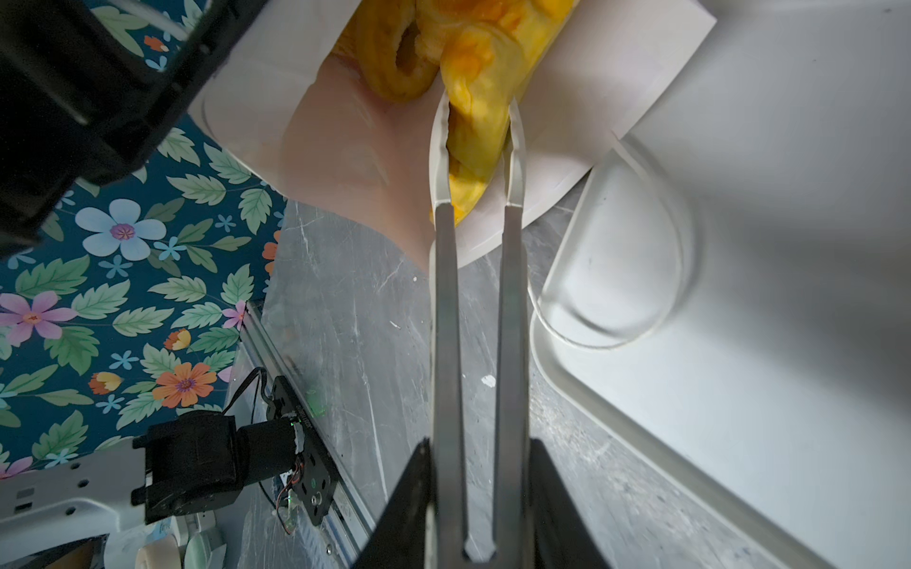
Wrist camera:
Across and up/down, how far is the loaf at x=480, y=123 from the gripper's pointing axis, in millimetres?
4 mm to the right / 79 mm up.
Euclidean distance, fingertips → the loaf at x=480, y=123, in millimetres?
Approximately 129 mm.
